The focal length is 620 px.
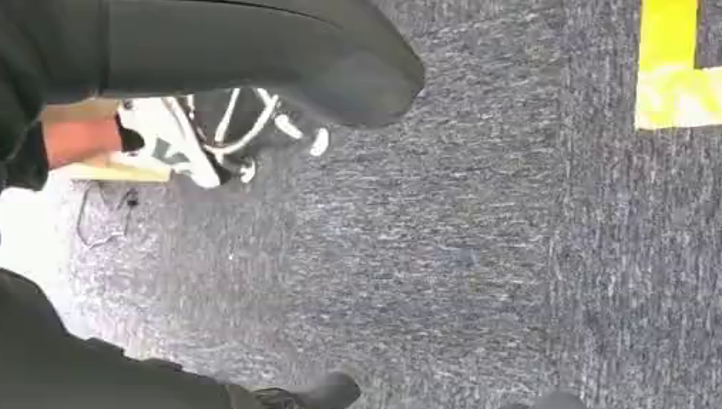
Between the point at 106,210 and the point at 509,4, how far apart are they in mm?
1160

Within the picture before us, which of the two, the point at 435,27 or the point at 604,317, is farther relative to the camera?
the point at 435,27

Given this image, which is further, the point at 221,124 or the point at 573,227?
the point at 221,124

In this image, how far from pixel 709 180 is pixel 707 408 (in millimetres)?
219

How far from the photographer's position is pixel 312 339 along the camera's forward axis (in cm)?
95.4

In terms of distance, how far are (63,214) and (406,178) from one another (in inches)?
49.75

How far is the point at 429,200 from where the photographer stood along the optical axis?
2.720ft

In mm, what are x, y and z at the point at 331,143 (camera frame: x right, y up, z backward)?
(-44, 95, -998)

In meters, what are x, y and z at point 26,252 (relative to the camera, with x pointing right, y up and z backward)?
(-1.001, -0.151, -1.954)

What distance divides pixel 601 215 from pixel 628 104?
12.3 cm

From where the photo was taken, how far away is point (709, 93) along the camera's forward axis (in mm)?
587

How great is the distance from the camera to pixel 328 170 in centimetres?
99.0

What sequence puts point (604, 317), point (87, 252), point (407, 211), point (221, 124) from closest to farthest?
point (604, 317)
point (407, 211)
point (221, 124)
point (87, 252)

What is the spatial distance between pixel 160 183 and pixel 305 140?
1.613 ft

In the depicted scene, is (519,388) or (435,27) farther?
(435,27)

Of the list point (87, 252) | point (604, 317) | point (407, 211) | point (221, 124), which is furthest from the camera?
point (87, 252)

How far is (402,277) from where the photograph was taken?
2.755 ft

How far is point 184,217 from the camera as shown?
1.299 metres

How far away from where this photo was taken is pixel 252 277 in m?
1.093

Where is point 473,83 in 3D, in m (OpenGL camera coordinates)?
(0.149, 0.157, -0.809)

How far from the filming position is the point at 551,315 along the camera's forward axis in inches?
26.31

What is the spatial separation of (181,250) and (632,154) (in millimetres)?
931

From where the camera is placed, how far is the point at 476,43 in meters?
0.816
